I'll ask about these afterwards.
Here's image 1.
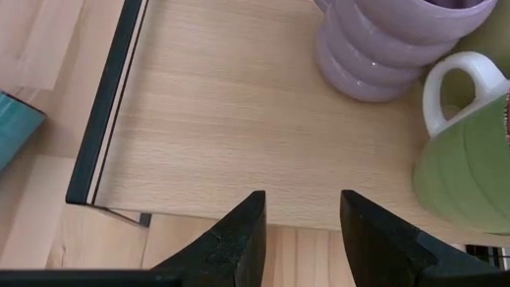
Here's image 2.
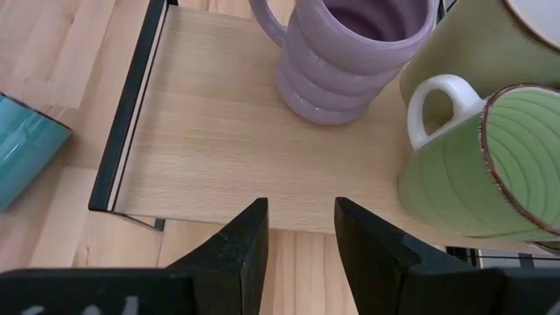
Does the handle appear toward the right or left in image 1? right
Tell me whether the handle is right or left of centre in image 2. right
